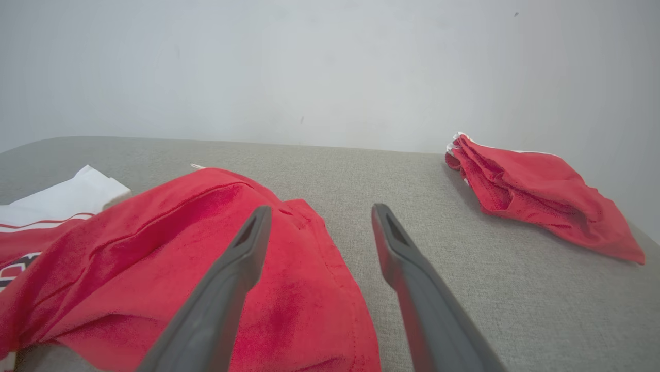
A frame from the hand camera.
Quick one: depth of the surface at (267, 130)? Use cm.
Approximately 58.8 centimeters.
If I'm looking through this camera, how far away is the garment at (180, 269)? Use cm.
It's 16.5 centimeters away.
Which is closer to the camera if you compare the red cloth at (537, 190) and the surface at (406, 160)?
Looks like the red cloth at (537, 190).
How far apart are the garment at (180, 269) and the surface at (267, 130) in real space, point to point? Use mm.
Straight line: 478 millimeters.
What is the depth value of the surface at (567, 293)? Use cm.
18.8 centimeters from the camera.
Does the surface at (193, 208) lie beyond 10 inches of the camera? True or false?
false
